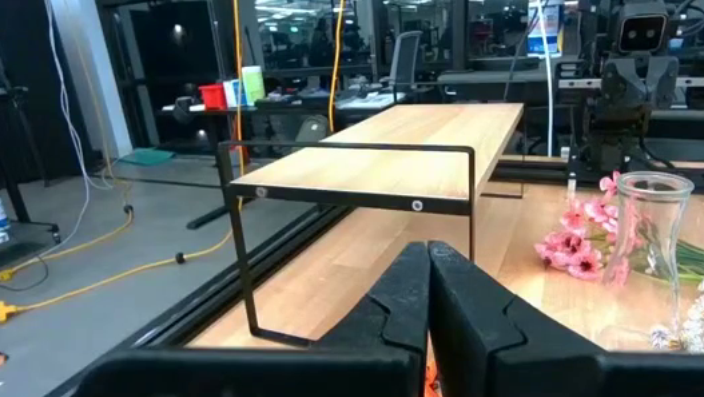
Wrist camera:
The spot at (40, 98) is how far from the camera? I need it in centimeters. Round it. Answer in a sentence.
The distance between the lens and the spot at (40, 98) is 368cm.
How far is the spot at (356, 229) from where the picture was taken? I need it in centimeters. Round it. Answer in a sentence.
Seen from the camera, the spot at (356, 229) lies at a depth of 61cm.
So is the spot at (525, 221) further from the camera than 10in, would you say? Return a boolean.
True
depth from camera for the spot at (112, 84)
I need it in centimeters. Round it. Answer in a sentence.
From where the picture was taken, the spot at (112, 84) is about 452cm away.
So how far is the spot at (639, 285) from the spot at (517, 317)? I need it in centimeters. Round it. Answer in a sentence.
Taking depth into account, the spot at (639, 285) and the spot at (517, 317) are 32cm apart.
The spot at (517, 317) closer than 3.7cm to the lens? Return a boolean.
False
